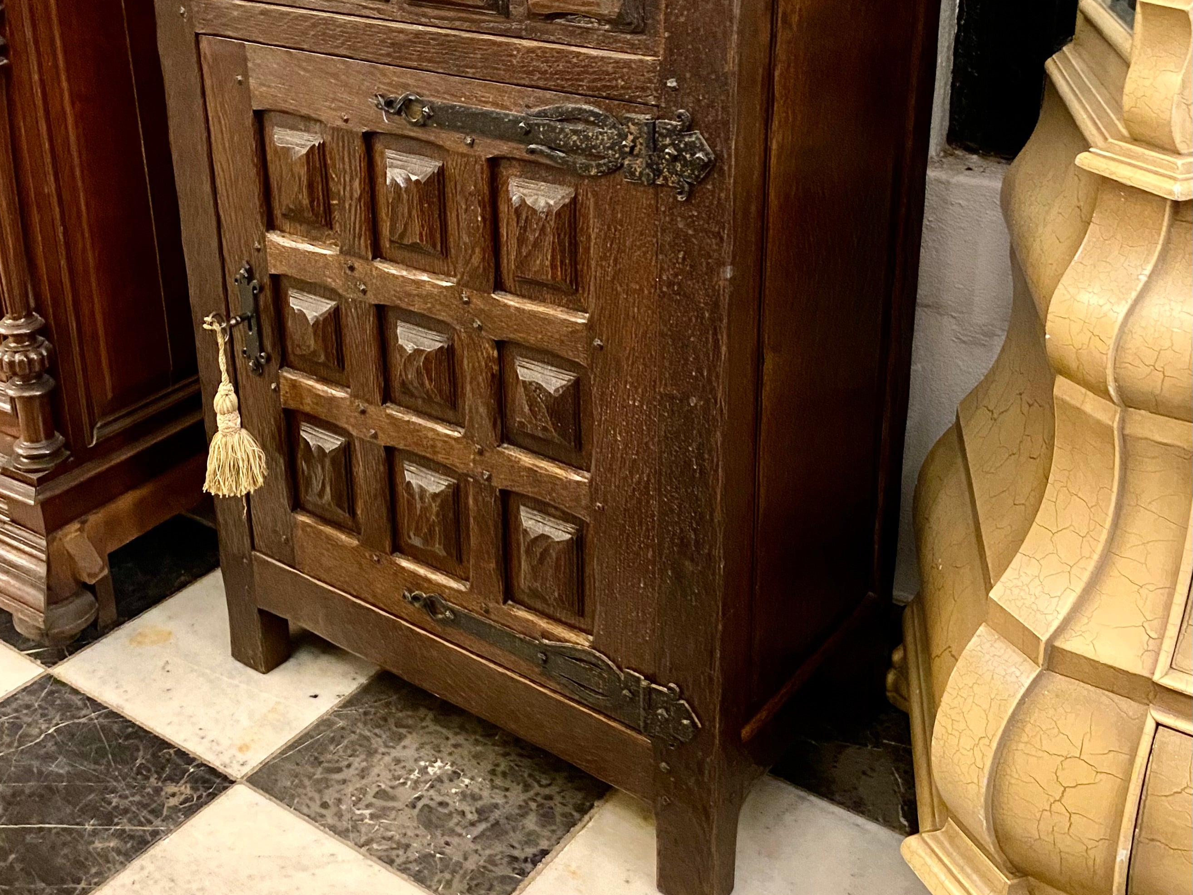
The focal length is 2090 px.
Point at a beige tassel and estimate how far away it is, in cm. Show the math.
Location: (231, 435)
Endpoints: (215, 316), (237, 495)
Size in pixels = √((237 − 215)² + (495 − 316)²) = 180 px
True size ≈ 16.0 cm
Depth = focal length × true size / size in pixels = 2090 × 16.0 / 180 = 185.8 cm
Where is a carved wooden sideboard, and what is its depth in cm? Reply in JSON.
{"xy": [560, 228], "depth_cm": 157.4}
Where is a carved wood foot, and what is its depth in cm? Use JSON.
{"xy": [697, 853], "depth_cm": 167.9}
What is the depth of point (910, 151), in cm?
171.1
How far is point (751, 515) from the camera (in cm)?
161.2
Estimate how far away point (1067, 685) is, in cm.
143.2
